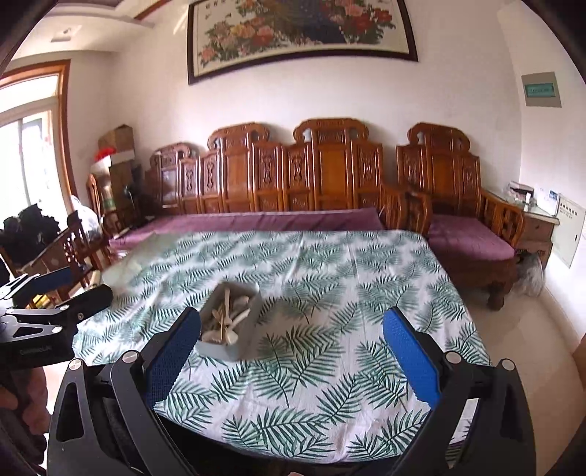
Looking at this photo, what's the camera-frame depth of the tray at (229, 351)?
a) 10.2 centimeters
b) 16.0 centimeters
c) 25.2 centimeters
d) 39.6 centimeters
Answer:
d)
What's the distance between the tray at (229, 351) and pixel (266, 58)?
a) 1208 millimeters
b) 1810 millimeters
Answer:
b)
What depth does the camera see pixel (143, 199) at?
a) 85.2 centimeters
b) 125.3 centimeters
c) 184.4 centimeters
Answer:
c)
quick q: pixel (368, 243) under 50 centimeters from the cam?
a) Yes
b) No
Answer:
b)
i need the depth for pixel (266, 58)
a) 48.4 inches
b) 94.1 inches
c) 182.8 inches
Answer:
a)
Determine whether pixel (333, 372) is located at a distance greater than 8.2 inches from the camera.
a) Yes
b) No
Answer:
a)
